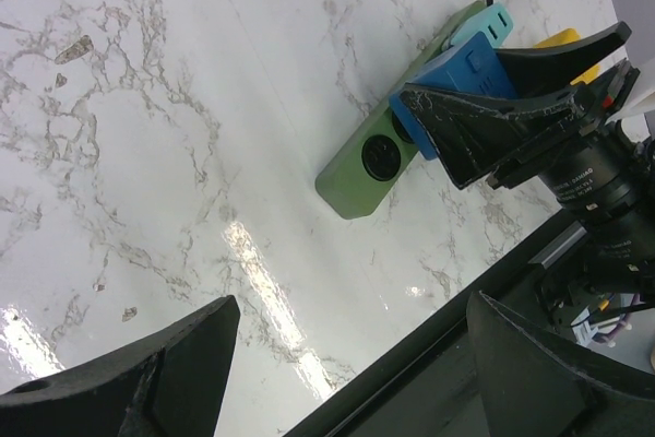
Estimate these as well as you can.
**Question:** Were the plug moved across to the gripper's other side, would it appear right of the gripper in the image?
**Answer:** no

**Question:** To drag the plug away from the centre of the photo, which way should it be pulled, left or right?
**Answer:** right

